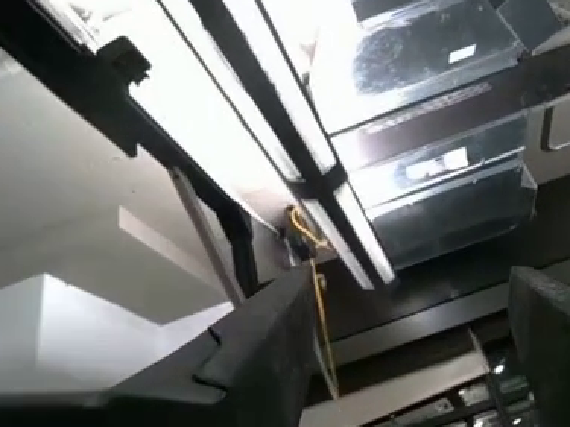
Question: Tell me: point <61, 225> or point <139, 318>, which is nearer the camera?
Answer: Point <61, 225>.

Question: Report the depth value at point <315, 401>. Use cm.
Answer: 368 cm.

Question: Need depth of point <561, 192> from the camera. Use cm.
Answer: 357 cm.

Question: I need to know if point <126, 173> is closer than 200 cm to the camera. Reply YES or NO.
Answer: NO.

Question: Depth to point <400, 152>, please. Use cm.
Answer: 247 cm.

Question: Quick one: depth of point <52, 330>, in cm?
Answer: 341 cm.

